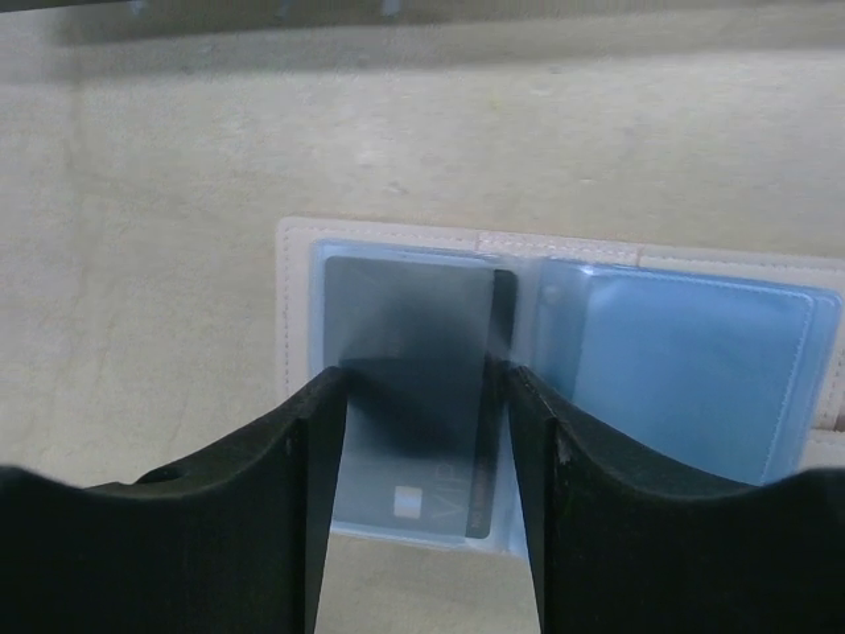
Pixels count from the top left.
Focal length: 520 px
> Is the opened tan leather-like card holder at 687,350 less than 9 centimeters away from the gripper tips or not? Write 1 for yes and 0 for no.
1
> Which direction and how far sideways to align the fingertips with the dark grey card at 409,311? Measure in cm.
0.5 centimeters to the left
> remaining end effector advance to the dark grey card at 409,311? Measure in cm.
About 1.4 centimeters
